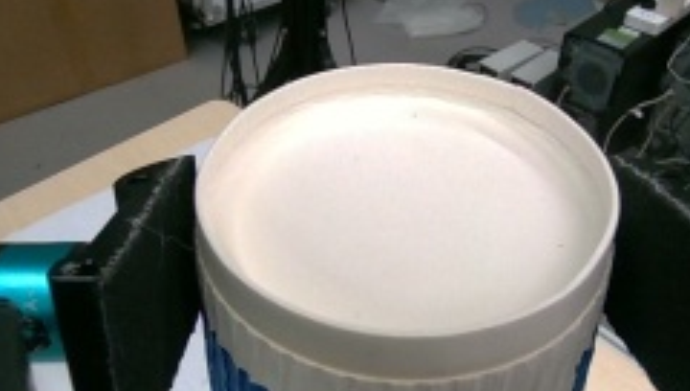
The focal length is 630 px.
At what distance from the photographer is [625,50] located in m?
1.47

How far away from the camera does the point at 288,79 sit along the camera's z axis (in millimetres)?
1653

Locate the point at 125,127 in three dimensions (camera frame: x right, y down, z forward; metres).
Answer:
(-0.669, -0.203, 1.911)

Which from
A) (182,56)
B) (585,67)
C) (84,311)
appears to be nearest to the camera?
(84,311)

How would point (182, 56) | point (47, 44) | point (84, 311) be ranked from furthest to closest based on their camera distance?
1. point (182, 56)
2. point (47, 44)
3. point (84, 311)

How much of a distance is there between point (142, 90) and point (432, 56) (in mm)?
997

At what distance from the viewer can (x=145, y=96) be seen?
2.04m

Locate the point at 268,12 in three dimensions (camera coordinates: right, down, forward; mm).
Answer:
(-292, -697, 2437)

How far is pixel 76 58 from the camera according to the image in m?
1.94

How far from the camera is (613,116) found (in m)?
1.59

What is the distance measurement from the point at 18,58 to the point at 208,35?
2.283ft

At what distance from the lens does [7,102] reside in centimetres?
189.9

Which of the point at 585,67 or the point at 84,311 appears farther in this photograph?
the point at 585,67

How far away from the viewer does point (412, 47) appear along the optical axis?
2.28 m

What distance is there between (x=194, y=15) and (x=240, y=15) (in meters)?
0.92

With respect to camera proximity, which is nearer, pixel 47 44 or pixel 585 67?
pixel 585 67

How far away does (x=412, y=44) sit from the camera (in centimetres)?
229.4

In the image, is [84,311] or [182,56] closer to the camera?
[84,311]

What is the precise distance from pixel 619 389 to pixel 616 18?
4.383 ft

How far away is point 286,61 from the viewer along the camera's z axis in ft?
5.34

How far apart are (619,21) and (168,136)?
49.68 inches

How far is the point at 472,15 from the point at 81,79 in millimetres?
1441

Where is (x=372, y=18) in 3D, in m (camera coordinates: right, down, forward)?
(0.105, -0.681, 2.460)
